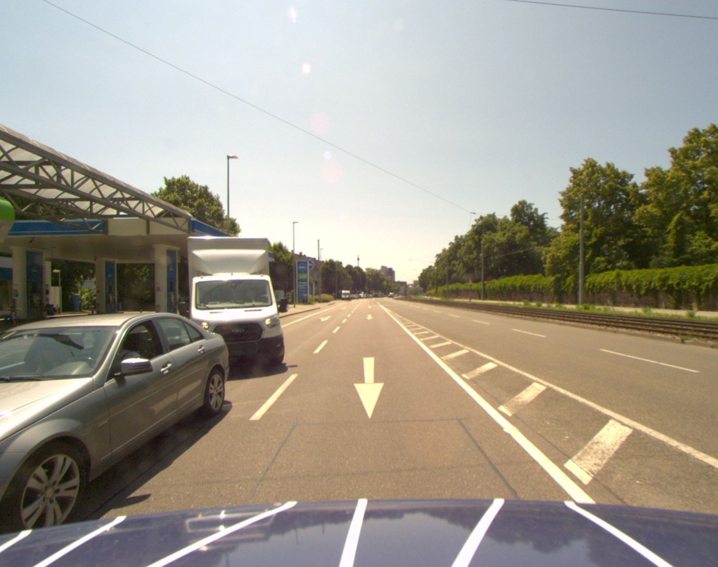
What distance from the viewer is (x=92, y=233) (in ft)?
65.8

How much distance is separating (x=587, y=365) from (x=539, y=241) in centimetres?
7101

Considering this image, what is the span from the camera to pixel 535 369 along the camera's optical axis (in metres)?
8.36

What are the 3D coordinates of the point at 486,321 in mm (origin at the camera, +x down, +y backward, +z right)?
(2146, -22349, 7139)

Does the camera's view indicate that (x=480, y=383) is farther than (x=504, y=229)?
No

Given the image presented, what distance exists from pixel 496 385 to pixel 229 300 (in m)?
7.21

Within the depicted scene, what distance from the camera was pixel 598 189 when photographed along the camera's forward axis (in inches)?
1620

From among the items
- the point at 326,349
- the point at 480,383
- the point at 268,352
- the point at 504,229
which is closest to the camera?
the point at 480,383

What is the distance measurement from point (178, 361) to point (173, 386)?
1.44 ft

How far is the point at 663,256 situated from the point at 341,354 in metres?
31.1

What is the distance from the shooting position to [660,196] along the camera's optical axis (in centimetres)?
3583

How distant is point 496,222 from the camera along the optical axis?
79198mm

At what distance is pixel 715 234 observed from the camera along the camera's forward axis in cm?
3516

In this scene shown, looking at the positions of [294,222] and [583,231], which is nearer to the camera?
[583,231]

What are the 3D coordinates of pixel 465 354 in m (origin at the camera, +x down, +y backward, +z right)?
(1.87, -10.40, 2.79)

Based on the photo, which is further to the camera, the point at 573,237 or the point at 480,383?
the point at 573,237

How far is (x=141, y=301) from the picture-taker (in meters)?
55.8

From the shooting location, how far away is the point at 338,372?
8.75 metres

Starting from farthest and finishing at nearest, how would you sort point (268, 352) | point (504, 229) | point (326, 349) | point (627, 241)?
1. point (504, 229)
2. point (627, 241)
3. point (326, 349)
4. point (268, 352)

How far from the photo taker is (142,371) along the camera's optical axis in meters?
4.21

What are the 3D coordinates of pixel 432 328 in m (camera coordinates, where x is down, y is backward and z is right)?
(2.05, -17.94, 3.32)

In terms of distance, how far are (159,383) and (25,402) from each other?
1093 mm

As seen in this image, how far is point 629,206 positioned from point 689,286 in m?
18.5
